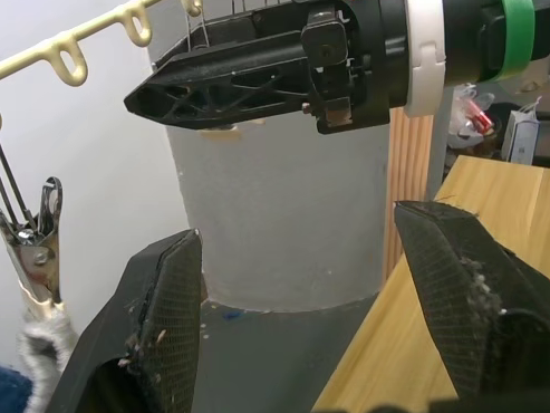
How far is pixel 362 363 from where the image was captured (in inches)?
13.05

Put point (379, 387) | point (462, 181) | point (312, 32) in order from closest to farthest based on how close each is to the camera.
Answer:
point (312, 32), point (379, 387), point (462, 181)

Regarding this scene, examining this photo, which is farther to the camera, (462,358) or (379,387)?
(379,387)

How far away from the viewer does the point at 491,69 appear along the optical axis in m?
0.146

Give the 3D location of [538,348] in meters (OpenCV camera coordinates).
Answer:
(0.038, 0.021, 0.063)

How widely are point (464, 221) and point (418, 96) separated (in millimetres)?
83

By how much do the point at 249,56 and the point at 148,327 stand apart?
0.107 metres

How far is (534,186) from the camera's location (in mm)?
509

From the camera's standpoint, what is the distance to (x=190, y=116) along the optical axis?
0.162 metres

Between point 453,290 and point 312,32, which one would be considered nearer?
point 453,290

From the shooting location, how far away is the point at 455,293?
0.243ft

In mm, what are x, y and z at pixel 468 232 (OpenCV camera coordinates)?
(34, 5, 79)

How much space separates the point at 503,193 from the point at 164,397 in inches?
20.38

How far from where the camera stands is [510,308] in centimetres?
6.4

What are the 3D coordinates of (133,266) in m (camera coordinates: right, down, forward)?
(-0.027, 0.011, 0.082)

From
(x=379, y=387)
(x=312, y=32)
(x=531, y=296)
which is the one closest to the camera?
(x=531, y=296)

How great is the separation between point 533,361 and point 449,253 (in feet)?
0.066

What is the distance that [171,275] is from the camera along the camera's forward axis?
82mm

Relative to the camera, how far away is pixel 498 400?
5.6cm

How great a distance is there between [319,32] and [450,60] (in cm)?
4.7

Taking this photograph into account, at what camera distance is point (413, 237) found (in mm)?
97

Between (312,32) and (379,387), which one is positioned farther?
(379,387)
